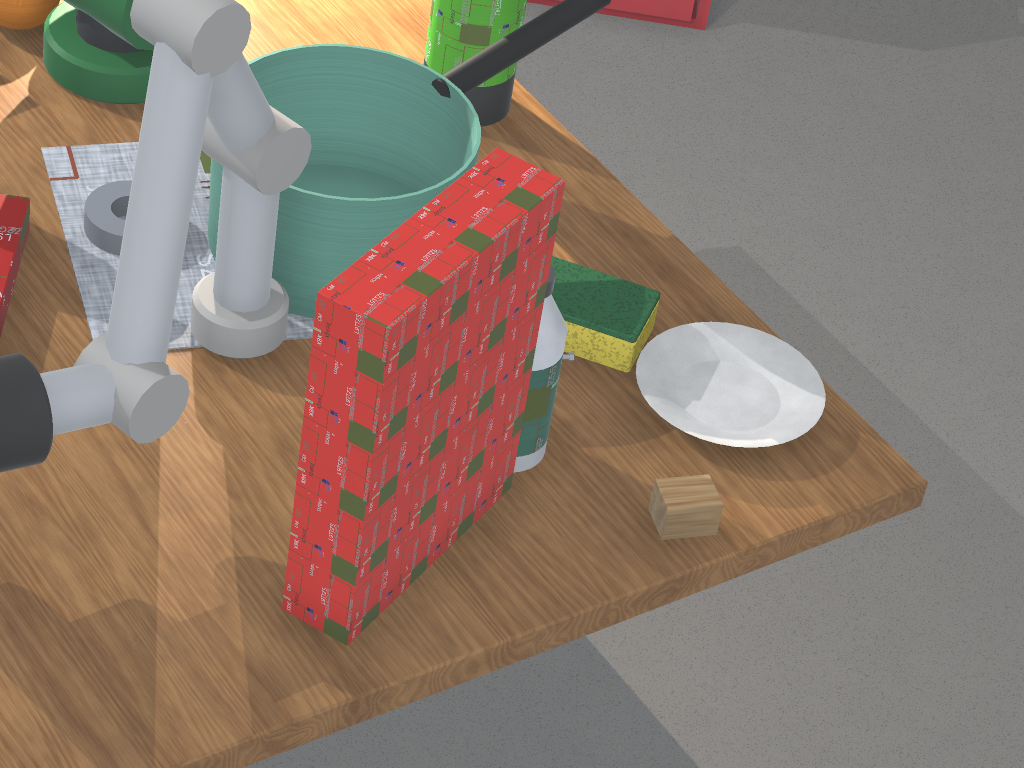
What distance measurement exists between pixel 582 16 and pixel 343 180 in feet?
0.75

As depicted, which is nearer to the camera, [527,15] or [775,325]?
[775,325]

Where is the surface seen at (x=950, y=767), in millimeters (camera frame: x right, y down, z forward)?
(484, 424, 3120)

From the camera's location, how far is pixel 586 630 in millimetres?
1922

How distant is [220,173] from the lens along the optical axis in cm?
208.2

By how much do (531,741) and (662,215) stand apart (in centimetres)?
100.0

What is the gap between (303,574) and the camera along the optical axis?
6.031ft

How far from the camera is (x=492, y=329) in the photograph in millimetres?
1822

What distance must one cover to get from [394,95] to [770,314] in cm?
156.9

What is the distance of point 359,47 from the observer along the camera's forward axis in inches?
85.69

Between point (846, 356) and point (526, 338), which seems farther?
point (846, 356)

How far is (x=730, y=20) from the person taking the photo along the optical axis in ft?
13.88

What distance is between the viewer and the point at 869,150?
4017 millimetres

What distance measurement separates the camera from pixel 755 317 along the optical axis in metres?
2.17

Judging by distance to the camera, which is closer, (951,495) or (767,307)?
(951,495)

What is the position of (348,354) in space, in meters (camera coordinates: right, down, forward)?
(-0.099, -0.018, 1.708)

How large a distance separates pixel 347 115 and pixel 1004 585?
1422 mm
